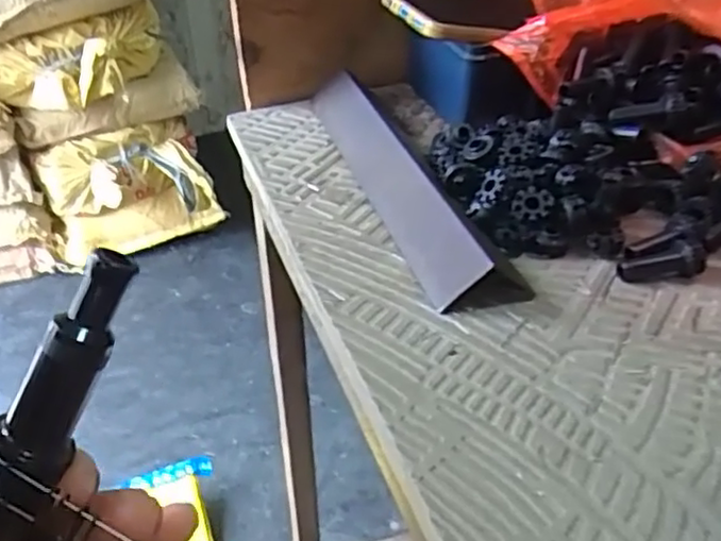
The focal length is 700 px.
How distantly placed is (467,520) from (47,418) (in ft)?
0.51

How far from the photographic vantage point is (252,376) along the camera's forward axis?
1.40 meters

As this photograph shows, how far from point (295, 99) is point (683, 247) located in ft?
0.93

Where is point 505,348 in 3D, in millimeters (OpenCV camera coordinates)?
(64, 35, 333)

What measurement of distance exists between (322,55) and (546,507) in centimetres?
35.5

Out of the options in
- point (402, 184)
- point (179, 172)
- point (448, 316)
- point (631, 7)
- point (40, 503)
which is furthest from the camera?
point (179, 172)

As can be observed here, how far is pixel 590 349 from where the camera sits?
33.4 centimetres

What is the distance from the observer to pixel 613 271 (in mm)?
378

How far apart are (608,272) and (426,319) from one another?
101 mm

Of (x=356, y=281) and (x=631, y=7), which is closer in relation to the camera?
(x=356, y=281)

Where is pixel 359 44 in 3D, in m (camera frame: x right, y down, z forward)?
(-0.002, -0.163, 0.506)

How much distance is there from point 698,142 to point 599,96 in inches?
2.38

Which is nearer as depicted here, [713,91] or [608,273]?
[608,273]

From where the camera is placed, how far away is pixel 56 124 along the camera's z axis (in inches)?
58.95

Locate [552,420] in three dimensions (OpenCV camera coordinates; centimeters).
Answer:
(7.6, 6.1, 30.1)

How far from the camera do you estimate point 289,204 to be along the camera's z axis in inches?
16.56

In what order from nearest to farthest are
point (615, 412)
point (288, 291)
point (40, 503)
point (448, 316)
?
point (40, 503)
point (615, 412)
point (448, 316)
point (288, 291)

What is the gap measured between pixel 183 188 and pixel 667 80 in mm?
1303

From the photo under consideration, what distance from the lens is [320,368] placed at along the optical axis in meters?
1.31

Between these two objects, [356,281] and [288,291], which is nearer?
[356,281]

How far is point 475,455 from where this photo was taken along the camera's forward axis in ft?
0.94

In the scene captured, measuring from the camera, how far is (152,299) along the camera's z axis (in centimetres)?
162.9

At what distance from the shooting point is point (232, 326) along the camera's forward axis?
1.50 meters
